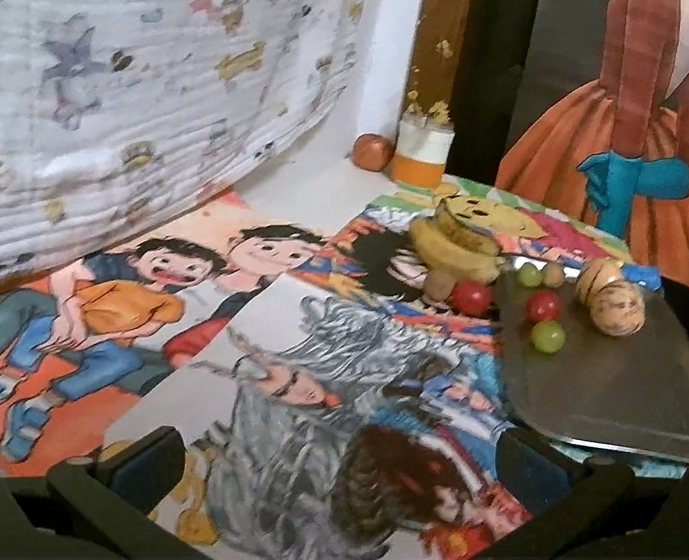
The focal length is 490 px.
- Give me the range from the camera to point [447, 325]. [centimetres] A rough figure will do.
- 37 centimetres
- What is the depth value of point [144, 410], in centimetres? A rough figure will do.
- 22 centimetres
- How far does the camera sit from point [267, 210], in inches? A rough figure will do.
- 21 inches
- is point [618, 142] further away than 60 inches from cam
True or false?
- false
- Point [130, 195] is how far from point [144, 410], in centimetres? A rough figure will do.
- 18 centimetres
